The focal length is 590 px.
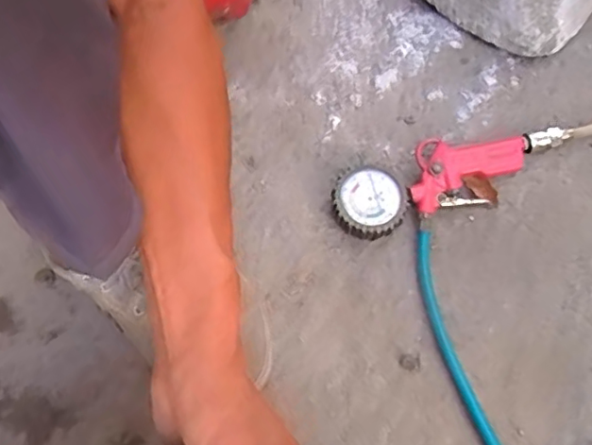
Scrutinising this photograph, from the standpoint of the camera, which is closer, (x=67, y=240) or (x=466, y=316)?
(x=67, y=240)

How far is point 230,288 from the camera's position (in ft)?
1.243

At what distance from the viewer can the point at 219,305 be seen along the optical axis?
1.230 ft

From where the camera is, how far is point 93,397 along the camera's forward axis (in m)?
0.537

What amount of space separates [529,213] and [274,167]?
0.847 ft

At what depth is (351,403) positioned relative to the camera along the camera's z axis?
1.680 ft

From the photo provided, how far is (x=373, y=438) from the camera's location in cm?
50.1

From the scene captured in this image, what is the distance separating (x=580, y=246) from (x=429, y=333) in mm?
169

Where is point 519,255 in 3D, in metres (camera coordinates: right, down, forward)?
(0.213, 0.031, 0.556)

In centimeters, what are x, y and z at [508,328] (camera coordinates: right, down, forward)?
(19.1, 9.4, 53.1)

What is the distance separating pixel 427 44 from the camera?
0.653 m

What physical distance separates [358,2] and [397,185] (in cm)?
25.7

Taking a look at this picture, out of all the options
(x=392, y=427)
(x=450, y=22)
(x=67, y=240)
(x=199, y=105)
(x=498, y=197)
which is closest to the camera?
(x=67, y=240)

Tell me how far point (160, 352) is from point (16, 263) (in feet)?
0.899

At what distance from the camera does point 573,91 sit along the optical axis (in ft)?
1.997

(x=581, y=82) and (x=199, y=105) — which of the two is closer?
(x=199, y=105)

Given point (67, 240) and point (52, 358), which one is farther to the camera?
point (52, 358)

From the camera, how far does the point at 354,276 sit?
0.561 meters

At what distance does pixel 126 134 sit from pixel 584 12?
1.704ft

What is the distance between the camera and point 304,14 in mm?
678

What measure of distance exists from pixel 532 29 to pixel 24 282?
1.860ft

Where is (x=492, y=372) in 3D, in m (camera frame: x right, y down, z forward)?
(0.172, 0.130, 0.520)

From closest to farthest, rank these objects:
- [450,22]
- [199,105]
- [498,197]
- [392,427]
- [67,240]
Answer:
[67,240], [199,105], [392,427], [498,197], [450,22]
